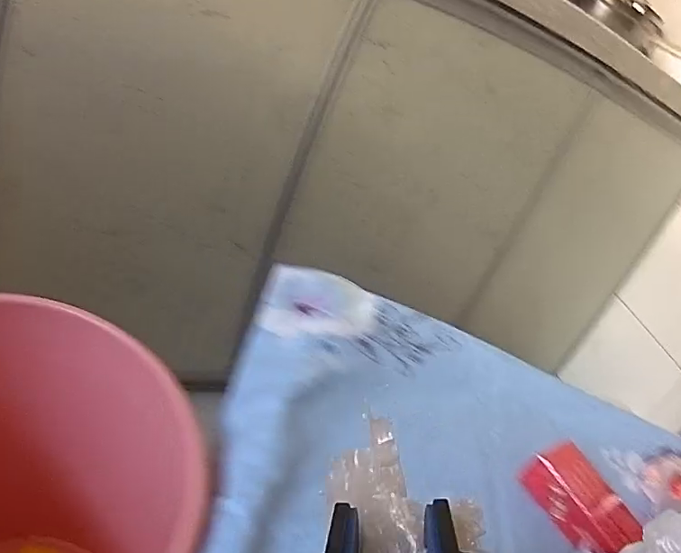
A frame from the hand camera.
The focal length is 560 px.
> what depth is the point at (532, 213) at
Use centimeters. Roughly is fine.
Roughly 88 centimetres.
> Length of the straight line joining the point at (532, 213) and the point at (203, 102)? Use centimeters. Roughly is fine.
Somewhere around 55 centimetres.
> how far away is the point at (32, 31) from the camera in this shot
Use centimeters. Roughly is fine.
I'd estimate 48 centimetres.
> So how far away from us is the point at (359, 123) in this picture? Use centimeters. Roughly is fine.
69 centimetres or so.
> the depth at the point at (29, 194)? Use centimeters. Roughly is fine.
Around 59 centimetres.
